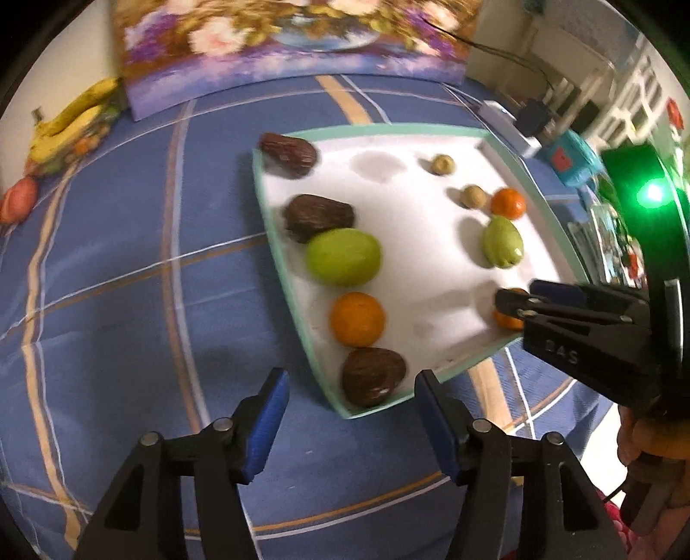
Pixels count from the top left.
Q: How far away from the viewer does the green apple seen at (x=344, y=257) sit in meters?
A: 0.159
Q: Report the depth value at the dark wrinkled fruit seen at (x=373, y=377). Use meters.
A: 0.145
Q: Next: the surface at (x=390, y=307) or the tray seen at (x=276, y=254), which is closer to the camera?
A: tray seen at (x=276, y=254)
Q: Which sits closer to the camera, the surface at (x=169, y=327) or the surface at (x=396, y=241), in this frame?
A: surface at (x=169, y=327)
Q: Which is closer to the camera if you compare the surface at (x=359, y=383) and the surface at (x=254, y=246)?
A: surface at (x=359, y=383)
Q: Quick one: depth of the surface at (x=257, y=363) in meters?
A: 0.165
